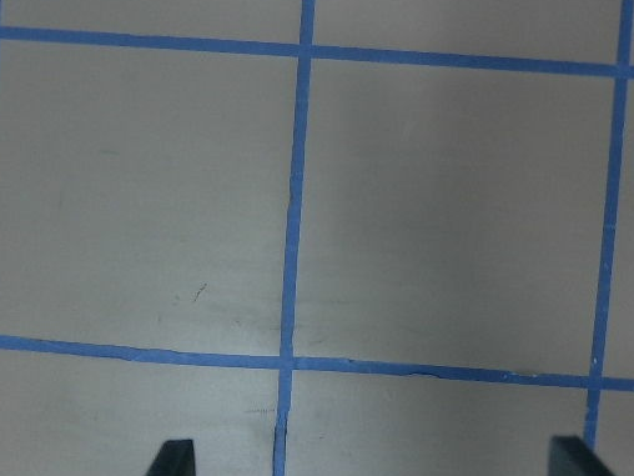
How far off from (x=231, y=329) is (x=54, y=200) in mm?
169

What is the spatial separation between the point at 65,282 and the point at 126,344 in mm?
67

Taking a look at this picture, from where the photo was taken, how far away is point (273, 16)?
438 mm

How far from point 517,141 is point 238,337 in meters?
0.262

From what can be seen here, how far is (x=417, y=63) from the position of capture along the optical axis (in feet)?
1.435

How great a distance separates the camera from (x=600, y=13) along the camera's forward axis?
432 mm

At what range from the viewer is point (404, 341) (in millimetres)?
448

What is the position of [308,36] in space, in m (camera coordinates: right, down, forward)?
(-0.006, -0.152, 0.439)

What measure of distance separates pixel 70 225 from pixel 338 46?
248 mm

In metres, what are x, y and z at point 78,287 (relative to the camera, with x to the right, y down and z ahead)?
(-0.186, 0.039, 0.452)

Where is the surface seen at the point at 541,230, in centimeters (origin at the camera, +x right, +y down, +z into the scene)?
(17.2, -0.6, 44.1)

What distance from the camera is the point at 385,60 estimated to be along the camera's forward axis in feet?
1.437

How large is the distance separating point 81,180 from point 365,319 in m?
0.244

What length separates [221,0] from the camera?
0.438 m

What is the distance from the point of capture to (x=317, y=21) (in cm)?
43.8

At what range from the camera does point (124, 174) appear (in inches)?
17.59

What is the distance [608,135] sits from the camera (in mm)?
436

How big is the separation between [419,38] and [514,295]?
21.0 centimetres
